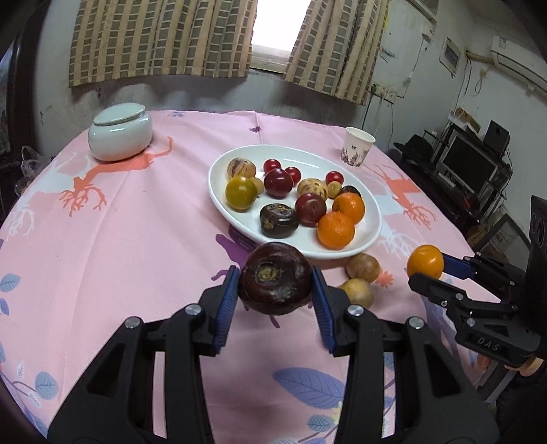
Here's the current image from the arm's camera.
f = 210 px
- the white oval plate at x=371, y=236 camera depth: 9.8 inches.
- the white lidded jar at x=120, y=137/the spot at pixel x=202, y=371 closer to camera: The spot at pixel x=202, y=371.
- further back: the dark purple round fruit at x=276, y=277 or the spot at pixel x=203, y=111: The spot at pixel x=203, y=111.
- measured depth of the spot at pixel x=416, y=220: 13.7 inches.
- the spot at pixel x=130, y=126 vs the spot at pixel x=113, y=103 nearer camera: The spot at pixel x=130, y=126.
